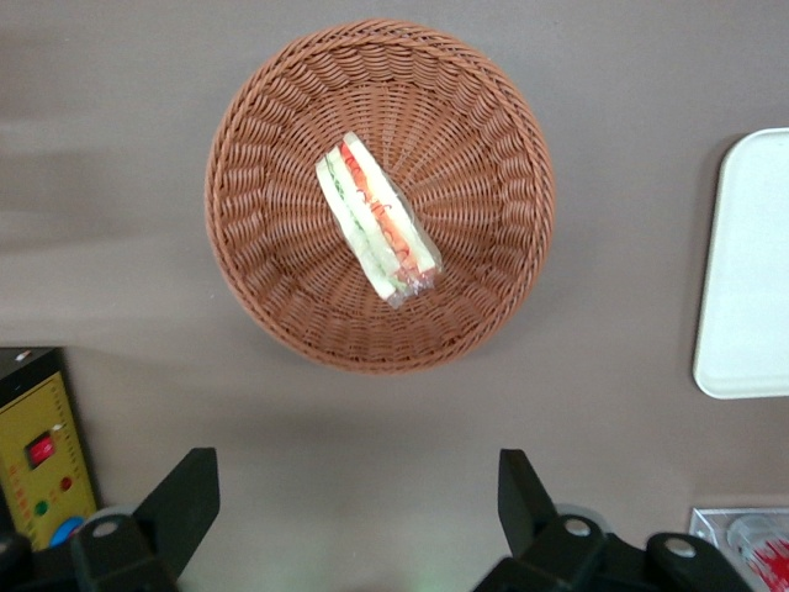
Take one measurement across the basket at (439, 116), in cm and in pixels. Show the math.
Physical span ≈ 28.6 cm
Opposite edges: (206, 196), (552, 196)
Span in the image = 552 - 206 = 346 px
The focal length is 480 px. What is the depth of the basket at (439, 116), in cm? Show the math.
Distance from the camera = focal length * physical span / span in the image = 480 * 28.6 / 346 = 39.7 cm
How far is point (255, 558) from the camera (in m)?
0.590
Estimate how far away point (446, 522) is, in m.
0.566
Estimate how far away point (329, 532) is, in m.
0.574
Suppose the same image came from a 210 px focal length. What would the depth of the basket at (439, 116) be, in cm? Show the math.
Distance from the camera = focal length * physical span / span in the image = 210 * 28.6 / 346 = 17.4 cm
